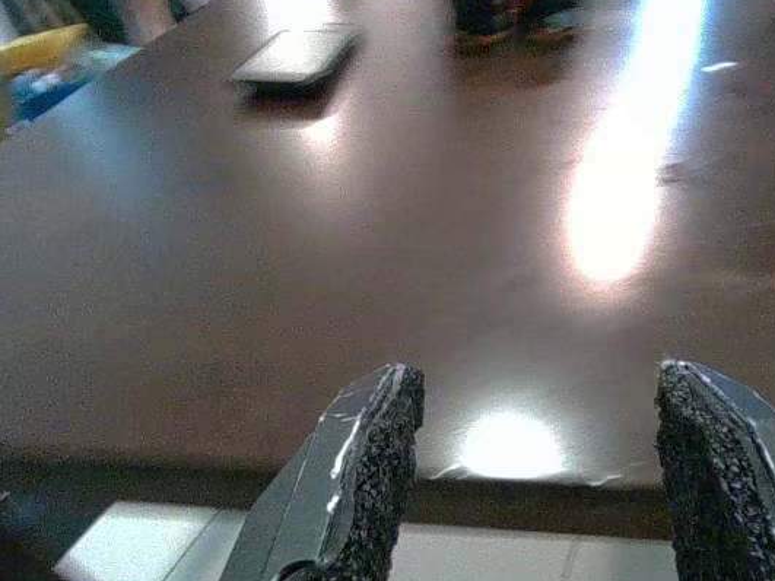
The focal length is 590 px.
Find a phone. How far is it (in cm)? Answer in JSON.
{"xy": [297, 60], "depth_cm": 44.7}
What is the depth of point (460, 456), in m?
0.198
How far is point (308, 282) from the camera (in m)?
0.271
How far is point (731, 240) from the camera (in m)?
0.280
